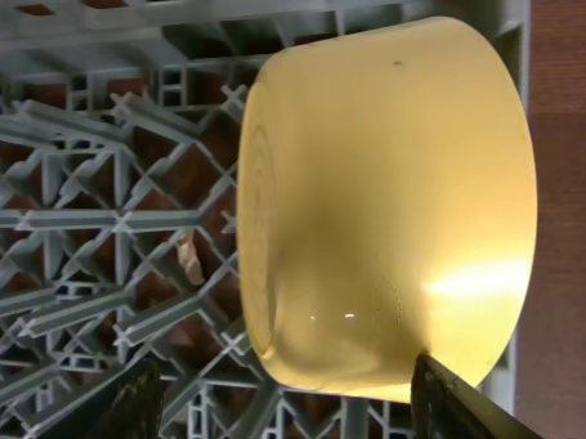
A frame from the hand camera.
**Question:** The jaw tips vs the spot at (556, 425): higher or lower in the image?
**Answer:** higher

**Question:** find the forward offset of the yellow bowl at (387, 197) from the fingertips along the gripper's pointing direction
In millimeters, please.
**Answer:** 19

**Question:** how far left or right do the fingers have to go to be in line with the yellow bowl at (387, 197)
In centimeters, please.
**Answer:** 2.3 to the right

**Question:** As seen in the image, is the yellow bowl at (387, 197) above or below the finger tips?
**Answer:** above

